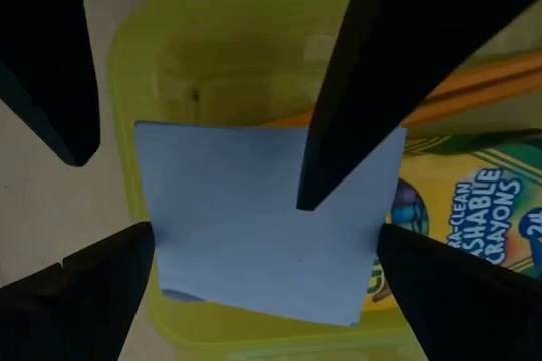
Q: which is farther from the gripper fingertips, the pale block at pixel column 261, row 236 or the crayon box at pixel column 482, row 226?
A: The crayon box
Q: To back the gripper away from the orange pencils at pixel column 501, row 81 along the image's horizontal axis, should it move left or right?
A: Left
Q: Starting from the orange pencils at pixel column 501, row 81, which way in the image do you go to reach the crayon box at pixel column 482, row 226: up or down?
A: Down
Q: Moving 100 millimeters along the pointing direction, do the gripper's fingertips overshoot the orange pencils at pixel column 501, row 81?
A: Yes
